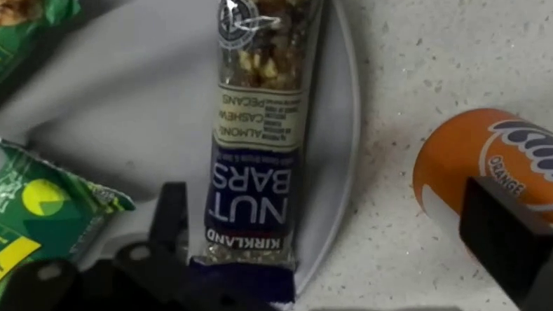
Give me the range from the camera to point (535,1). A rough figure will do. 22 cm
Which of the two, point (535,158) or point (317,295), is further from the camera? point (317,295)
Does point (5,107) fall at a range of less than 8.2 cm from the camera? no
